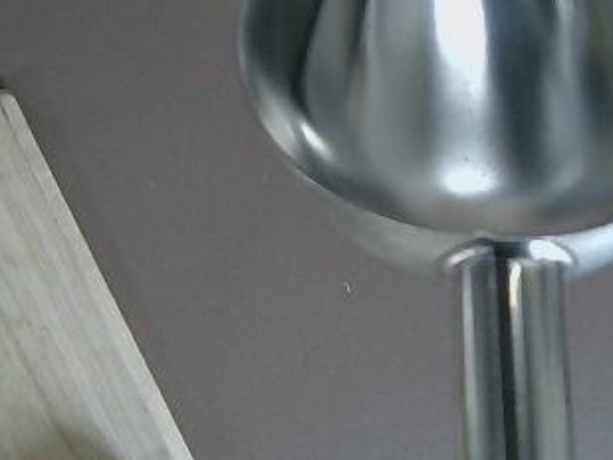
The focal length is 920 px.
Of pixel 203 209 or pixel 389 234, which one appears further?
pixel 203 209

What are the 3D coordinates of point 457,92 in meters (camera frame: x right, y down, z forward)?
(0.020, -0.019, 0.123)

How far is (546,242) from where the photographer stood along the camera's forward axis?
11.4cm

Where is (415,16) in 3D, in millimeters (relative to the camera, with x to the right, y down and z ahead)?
(15, -29, 126)

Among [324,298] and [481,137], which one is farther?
[324,298]

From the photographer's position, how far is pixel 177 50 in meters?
0.38

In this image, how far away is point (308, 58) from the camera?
0.13 metres

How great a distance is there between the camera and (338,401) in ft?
1.35

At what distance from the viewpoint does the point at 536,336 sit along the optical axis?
10.9cm

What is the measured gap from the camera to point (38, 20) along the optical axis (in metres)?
0.38

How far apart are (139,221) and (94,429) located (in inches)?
3.48

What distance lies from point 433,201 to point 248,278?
28.3cm

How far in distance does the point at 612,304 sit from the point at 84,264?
227mm

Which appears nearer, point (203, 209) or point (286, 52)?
point (286, 52)

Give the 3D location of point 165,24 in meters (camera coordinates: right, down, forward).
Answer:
(-0.056, -0.083, 0.380)

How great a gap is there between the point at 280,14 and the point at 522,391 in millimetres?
67

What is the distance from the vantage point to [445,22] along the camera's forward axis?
0.407 ft

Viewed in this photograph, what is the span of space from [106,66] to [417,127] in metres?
0.28

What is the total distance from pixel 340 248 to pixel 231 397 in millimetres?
82

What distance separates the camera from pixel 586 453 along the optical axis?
416 mm

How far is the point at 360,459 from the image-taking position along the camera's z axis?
417 mm
